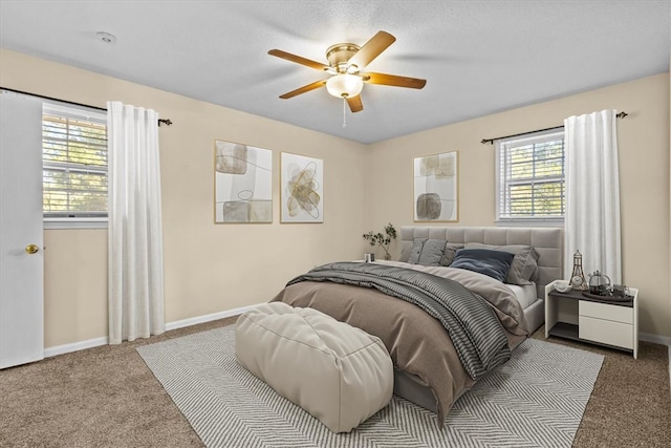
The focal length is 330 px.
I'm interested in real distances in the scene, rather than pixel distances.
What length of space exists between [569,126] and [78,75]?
480 centimetres

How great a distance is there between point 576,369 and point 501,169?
2.40 meters

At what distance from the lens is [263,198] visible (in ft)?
14.2

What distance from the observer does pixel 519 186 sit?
3.99 metres

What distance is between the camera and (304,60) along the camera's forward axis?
2.30m

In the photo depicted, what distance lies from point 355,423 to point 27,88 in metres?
3.61

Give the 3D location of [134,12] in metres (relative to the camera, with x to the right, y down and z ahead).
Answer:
(-1.32, -1.39, 2.17)

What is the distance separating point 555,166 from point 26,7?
482 centimetres

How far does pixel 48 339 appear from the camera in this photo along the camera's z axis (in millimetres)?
2877

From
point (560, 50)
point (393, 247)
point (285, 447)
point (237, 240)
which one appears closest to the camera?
point (285, 447)

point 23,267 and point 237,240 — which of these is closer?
point 23,267

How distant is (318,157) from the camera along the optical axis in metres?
4.96

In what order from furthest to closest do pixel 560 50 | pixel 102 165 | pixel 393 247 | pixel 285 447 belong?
pixel 393 247
pixel 102 165
pixel 560 50
pixel 285 447

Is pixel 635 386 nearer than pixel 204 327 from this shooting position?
Yes

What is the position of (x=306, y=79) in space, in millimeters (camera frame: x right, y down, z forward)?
(-276, -1386, 3164)

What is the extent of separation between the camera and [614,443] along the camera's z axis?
1695 millimetres

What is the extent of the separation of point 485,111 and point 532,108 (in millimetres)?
488

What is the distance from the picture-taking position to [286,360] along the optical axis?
6.78ft

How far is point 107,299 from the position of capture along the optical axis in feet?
10.4

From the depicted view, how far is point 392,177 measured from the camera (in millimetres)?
5281

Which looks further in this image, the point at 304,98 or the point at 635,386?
the point at 304,98

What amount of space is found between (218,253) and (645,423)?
3.86 metres

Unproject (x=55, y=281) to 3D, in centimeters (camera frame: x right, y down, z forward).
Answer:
(-248, 51, 292)
